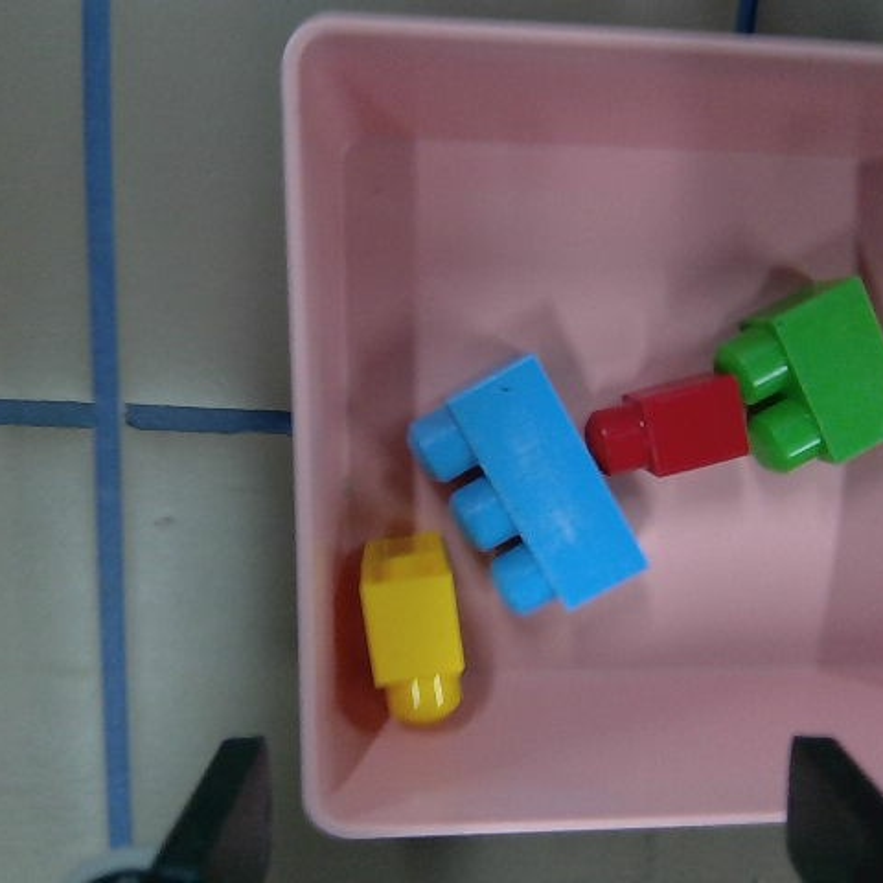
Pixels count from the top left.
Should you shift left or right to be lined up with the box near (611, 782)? right
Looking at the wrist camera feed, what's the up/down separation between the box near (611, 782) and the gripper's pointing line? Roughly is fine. 3 inches down
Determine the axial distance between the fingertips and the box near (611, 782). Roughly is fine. 5 inches
